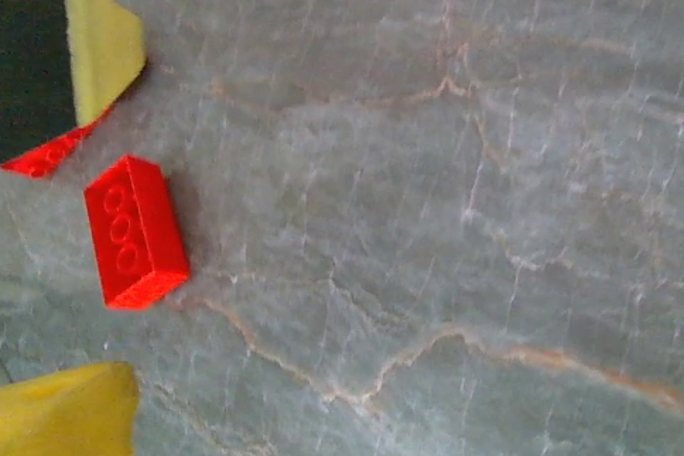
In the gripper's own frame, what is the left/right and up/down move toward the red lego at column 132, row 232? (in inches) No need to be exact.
5 left, 2 down
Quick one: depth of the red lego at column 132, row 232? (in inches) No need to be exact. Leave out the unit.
10
